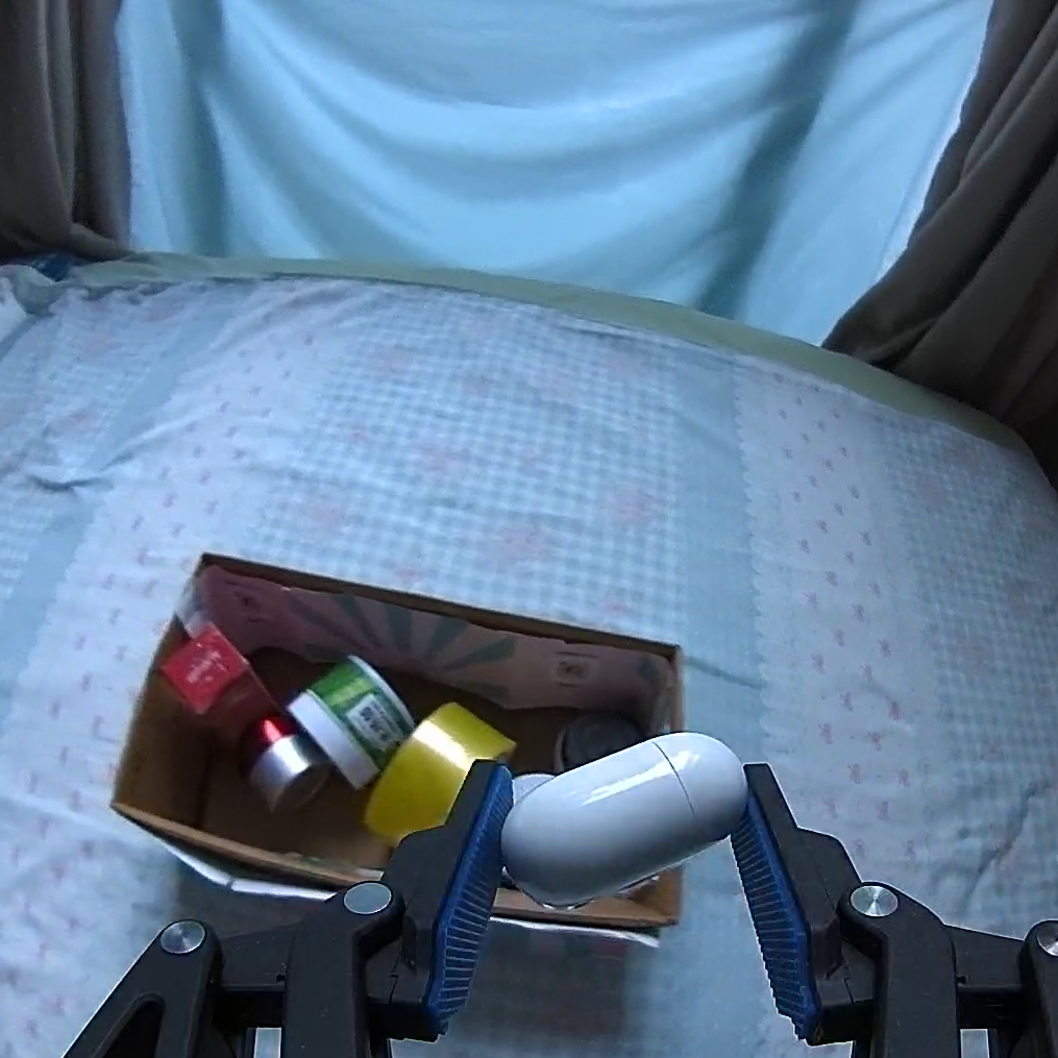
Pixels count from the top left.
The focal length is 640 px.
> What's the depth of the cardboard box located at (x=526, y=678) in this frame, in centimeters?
40.1 cm.
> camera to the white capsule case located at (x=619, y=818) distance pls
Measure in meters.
0.104 m.
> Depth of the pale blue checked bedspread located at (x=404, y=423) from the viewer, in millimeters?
544 mm.
